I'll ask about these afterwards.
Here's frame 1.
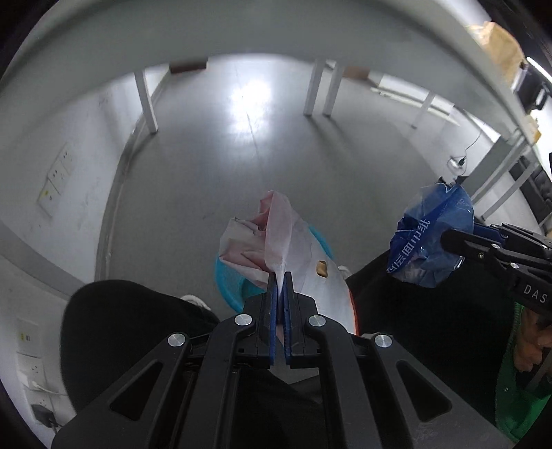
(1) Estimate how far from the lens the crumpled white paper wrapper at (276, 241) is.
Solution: 136 millimetres
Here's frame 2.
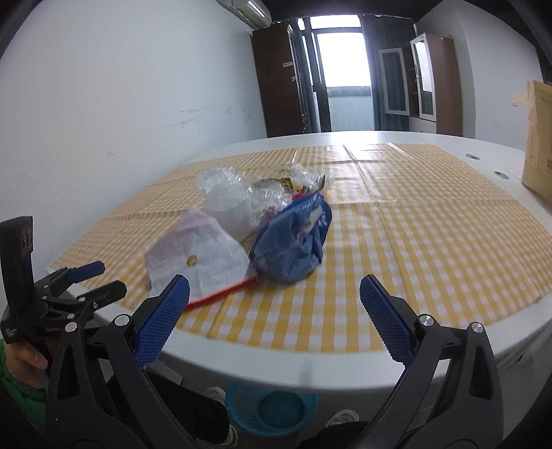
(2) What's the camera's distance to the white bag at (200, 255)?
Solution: 238 millimetres
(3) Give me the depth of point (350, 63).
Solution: 2701 millimetres
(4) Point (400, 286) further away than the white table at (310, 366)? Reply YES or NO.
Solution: YES
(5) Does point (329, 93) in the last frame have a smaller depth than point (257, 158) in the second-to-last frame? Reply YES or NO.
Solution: NO
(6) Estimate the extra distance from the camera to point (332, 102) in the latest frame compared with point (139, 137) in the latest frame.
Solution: 2420 millimetres
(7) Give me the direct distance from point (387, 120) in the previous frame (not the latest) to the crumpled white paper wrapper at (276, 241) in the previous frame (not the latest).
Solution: 1914 millimetres
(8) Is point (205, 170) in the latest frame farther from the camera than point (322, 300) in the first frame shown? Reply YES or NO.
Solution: YES
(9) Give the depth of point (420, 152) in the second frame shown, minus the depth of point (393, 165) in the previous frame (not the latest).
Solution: -519 millimetres
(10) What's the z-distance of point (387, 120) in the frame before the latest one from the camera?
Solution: 1493 millimetres
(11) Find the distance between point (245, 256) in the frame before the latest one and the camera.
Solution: 145 millimetres
